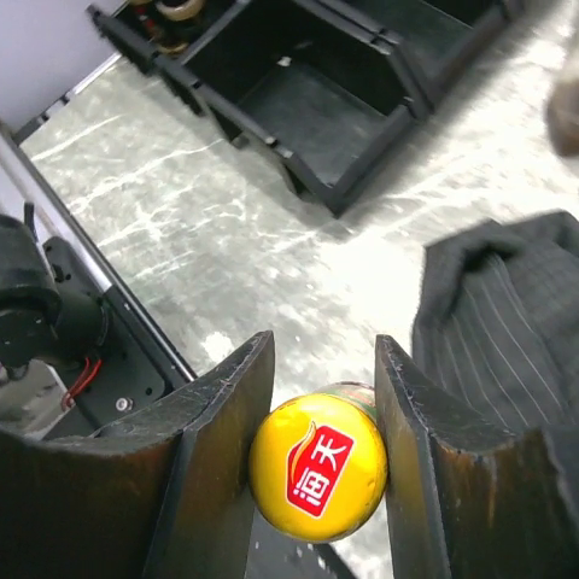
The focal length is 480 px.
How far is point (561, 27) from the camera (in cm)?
42.7
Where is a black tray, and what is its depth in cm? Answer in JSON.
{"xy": [291, 77], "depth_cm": 45.8}
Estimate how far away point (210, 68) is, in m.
0.405
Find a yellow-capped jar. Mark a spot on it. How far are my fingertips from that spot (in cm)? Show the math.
Where the fingertips would meet: at (323, 346), depth ≈ 14.9 cm
Yellow-capped jar: at (319, 455), depth ≈ 10.1 cm
Forward = object depth − fingertip depth = 10.1 − 14.9 = -4.8 cm
Right of the fingertips ≈ 0.1 cm
Down from the fingertips ≈ 1.7 cm
Distance = √(forward² + right² + down²) = √((-4.8)² + 0.1² + 1.7²) = 5.1 cm
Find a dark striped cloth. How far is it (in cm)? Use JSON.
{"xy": [554, 320], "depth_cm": 29.4}
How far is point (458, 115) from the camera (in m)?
0.418
